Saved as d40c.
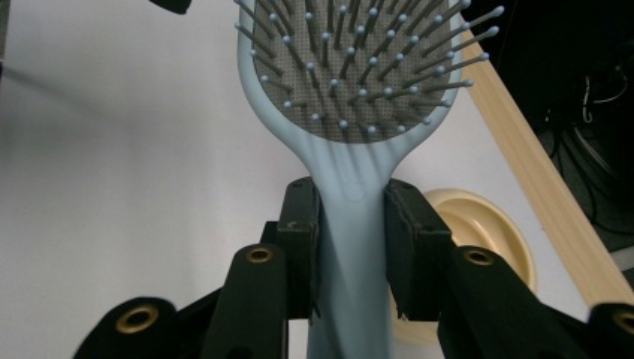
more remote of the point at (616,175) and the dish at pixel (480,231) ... point at (616,175)
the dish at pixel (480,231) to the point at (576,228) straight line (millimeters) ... 238
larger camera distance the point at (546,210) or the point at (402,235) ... point at (546,210)
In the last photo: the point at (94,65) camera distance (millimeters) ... 323
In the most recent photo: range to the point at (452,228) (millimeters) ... 242
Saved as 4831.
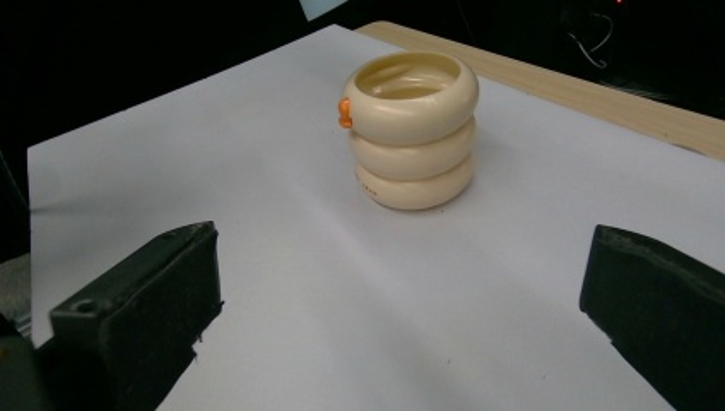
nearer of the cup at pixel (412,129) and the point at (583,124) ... cup at pixel (412,129)
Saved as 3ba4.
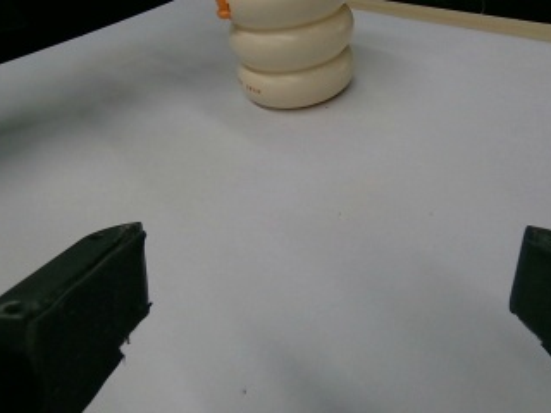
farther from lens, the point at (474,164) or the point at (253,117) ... point at (253,117)
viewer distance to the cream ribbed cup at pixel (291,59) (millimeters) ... 278
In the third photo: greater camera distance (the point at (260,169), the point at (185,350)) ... point at (260,169)
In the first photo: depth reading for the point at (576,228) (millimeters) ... 384
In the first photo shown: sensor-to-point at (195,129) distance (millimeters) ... 315
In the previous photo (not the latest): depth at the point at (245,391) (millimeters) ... 226
